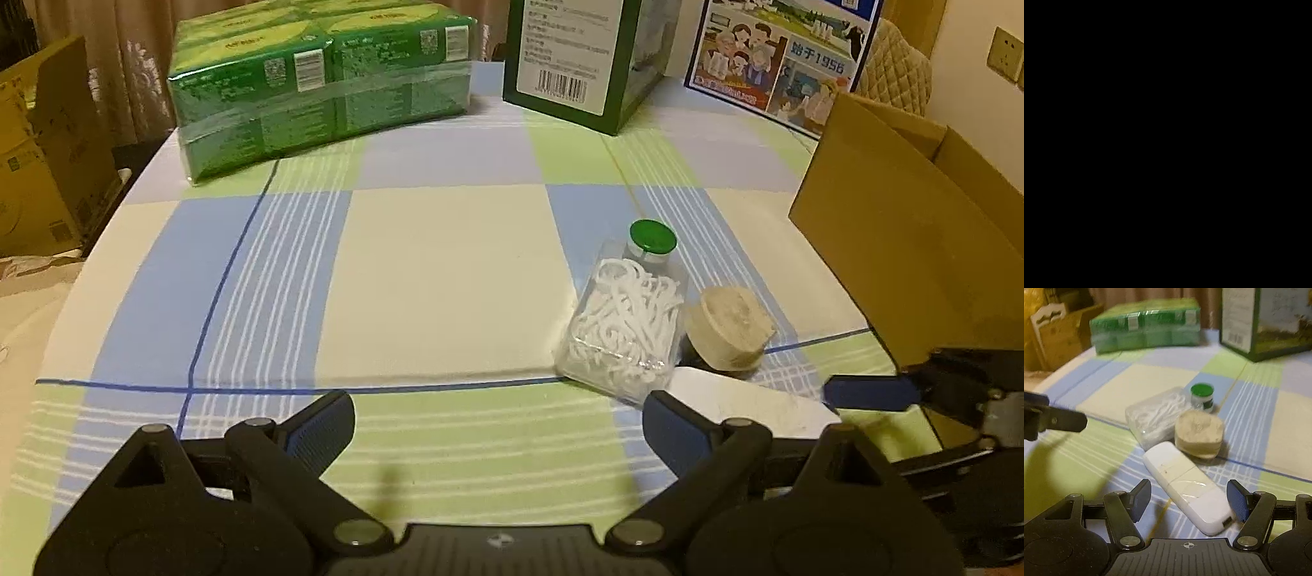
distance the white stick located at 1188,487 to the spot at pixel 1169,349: 36.4 centimetres
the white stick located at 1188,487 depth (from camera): 16.9 centimetres
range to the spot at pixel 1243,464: 19.9 centimetres
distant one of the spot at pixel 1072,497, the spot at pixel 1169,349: the spot at pixel 1169,349
